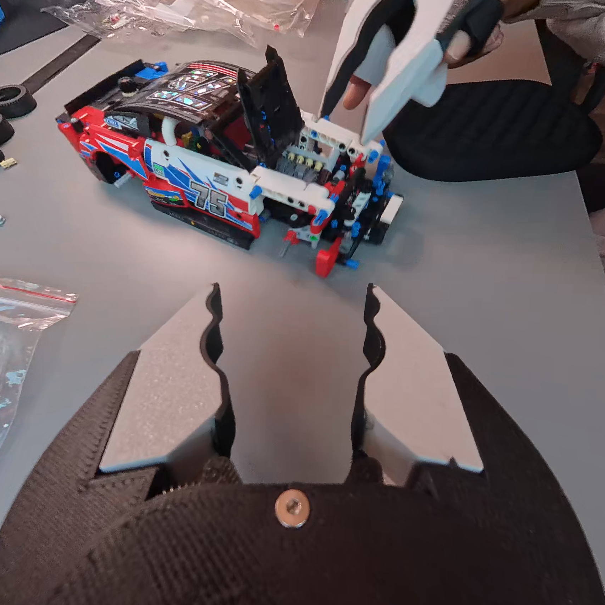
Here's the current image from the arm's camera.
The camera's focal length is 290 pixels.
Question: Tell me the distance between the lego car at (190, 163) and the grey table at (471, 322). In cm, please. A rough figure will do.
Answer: About 22 cm

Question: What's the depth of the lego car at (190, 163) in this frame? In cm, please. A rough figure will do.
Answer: About 20 cm

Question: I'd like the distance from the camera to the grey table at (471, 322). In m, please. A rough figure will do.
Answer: About 0.19 m

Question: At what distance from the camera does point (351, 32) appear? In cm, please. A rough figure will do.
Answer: About 21 cm

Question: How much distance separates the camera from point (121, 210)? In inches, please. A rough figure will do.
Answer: About 10 in

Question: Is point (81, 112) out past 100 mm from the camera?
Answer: Yes

